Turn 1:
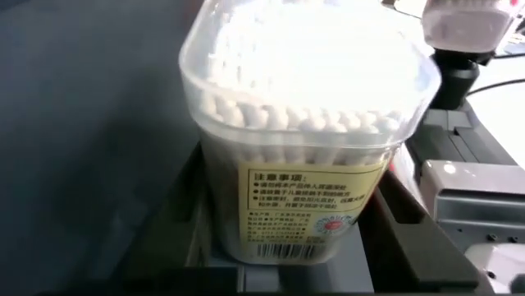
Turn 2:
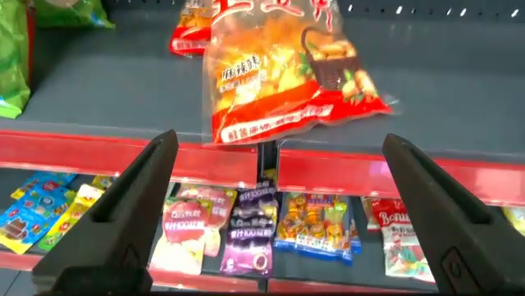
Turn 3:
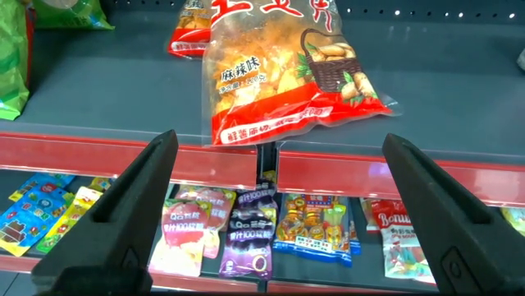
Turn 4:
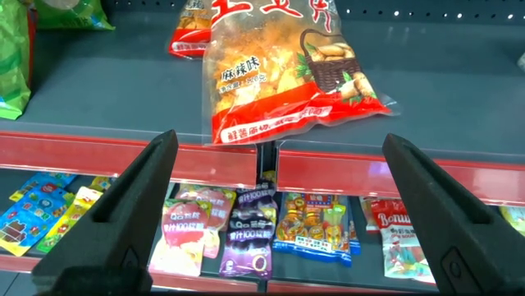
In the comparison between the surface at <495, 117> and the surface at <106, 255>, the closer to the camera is the surface at <106, 255>.
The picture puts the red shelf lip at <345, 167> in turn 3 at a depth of 0.24 m.
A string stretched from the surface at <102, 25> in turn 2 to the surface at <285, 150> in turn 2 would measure 0.37 m.
